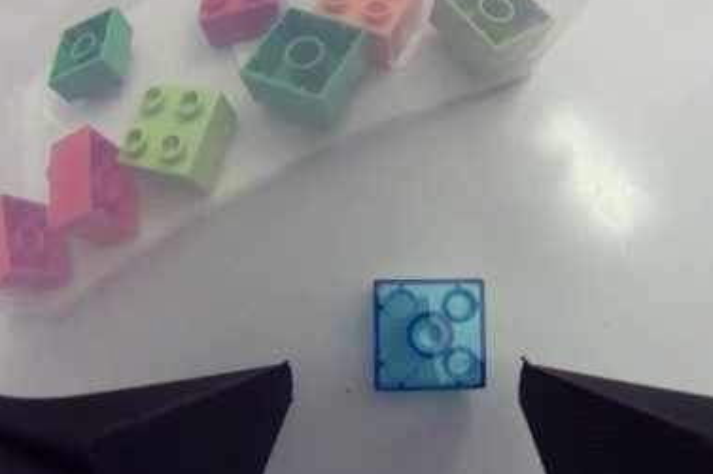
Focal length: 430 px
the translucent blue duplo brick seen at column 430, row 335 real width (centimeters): 3.1
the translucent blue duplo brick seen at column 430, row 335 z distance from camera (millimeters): 116
